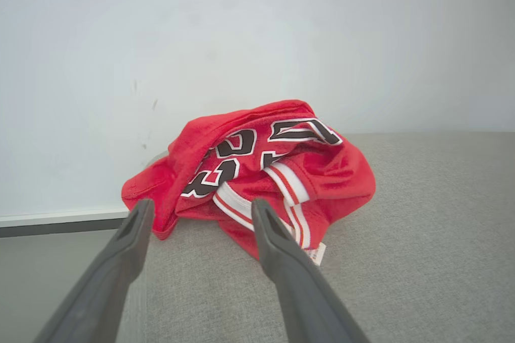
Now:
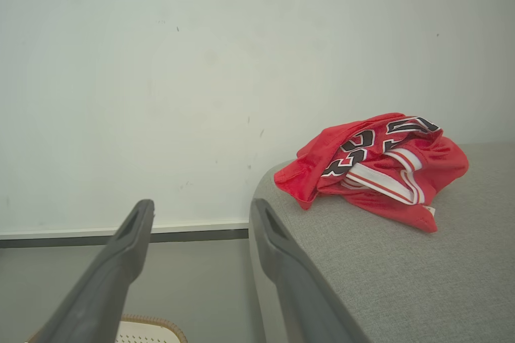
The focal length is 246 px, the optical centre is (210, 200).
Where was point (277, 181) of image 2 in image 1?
[125, 197]
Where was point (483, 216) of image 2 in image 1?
[383, 259]
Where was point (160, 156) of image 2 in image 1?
[13, 129]
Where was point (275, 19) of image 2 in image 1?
out of view
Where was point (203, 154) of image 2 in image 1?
[75, 128]
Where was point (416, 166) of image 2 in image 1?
[301, 197]
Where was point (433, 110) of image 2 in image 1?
[352, 90]
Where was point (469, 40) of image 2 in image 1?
[400, 7]
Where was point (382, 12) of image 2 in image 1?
out of view
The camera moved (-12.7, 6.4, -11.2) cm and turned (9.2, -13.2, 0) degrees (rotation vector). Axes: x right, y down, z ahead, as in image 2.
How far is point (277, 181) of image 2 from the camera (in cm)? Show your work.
Same point in image 1: (125, 197)
Lens distortion: small
With the camera's turn undone = (125, 197) rotated by (-9.2, 13.2, 0) degrees = (184, 236)
Shift in x = 184 - 277 = -93 px
Pixels from centre = 184 - 210 = -26 px
Depth = (focal length * move right - pixels from centre * move ahead) / shift = (246 * (-12.7) - (-26) * (-11.2)) / (-93) = (-3124.2 - 291.2) / (-93) = -3415.4 / (-93) = 36.7 cm
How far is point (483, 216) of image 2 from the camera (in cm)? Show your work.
Same point in image 1: (383, 259)
Lens distortion: too large to triangulate
Estimated depth ~ 27.3 cm
